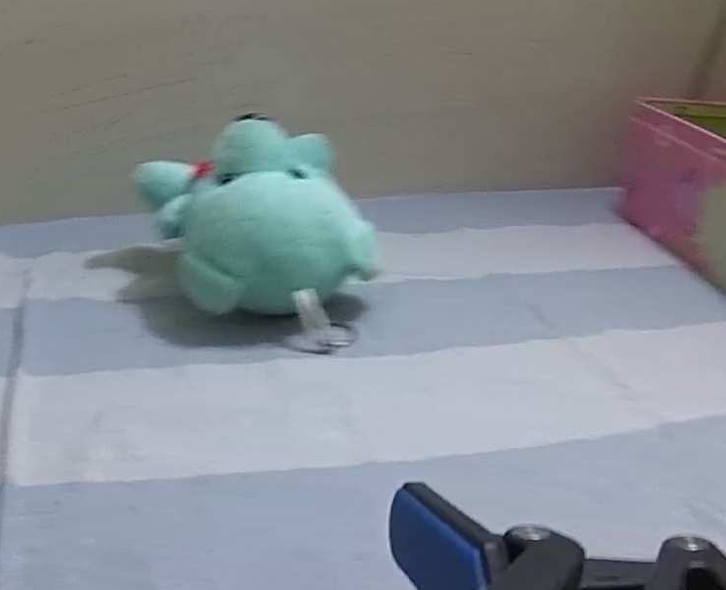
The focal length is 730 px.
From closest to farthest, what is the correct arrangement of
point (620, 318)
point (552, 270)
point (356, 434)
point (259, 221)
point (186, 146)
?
1. point (356, 434)
2. point (259, 221)
3. point (620, 318)
4. point (552, 270)
5. point (186, 146)

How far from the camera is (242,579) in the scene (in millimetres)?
166

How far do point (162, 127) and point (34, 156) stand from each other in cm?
7.2

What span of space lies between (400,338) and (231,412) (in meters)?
0.077

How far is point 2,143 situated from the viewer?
1.160 ft

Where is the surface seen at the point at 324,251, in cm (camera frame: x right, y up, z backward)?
(-1.4, 1.6, -26.8)

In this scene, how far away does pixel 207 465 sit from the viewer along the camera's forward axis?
203 millimetres

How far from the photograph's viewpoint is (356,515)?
19.0 centimetres

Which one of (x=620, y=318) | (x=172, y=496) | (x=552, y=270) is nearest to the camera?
(x=172, y=496)

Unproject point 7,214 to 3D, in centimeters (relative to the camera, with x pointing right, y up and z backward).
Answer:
(-19.6, 4.7, -37.1)

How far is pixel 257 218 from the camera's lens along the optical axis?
0.260 m

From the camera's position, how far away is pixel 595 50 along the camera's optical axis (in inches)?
16.81

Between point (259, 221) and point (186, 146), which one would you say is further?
point (186, 146)

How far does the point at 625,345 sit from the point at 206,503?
0.174 meters

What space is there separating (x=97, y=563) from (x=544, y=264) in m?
0.247

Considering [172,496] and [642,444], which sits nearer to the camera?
[172,496]

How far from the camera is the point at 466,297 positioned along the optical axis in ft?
1.008

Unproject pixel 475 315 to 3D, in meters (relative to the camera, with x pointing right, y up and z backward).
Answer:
(0.045, -0.008, -0.293)

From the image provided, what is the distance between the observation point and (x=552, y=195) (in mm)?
439

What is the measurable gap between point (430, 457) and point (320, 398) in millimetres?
44

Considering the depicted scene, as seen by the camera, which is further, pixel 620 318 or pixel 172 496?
pixel 620 318

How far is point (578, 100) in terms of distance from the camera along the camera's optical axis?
43.8 cm

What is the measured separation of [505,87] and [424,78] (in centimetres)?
5.3
